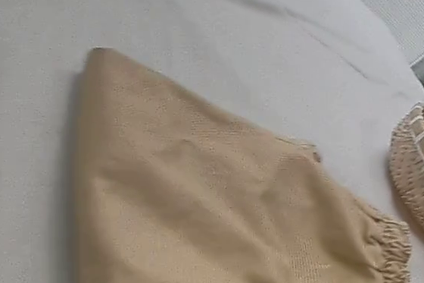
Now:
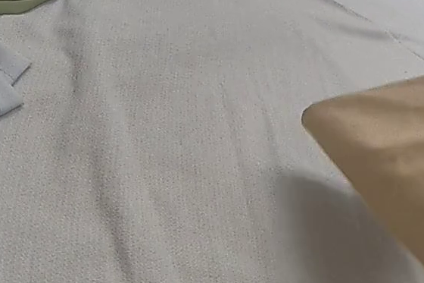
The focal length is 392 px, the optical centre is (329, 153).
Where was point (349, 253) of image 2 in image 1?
hidden
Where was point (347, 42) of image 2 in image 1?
[219, 8]
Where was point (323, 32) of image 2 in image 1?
out of view
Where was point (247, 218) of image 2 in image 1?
out of view
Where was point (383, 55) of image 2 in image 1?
[266, 32]
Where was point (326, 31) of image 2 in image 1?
out of view
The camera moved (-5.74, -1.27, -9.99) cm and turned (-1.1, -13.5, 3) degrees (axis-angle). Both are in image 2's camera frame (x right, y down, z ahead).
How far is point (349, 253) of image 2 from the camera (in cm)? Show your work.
Match in image 1: hidden, so can't triangulate
Depth by eye ≈ 29.5 cm
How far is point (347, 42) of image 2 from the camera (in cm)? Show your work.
Match in image 1: (219, 8)
Lens distortion: too large to triangulate
Depth by eye ≈ 53.0 cm
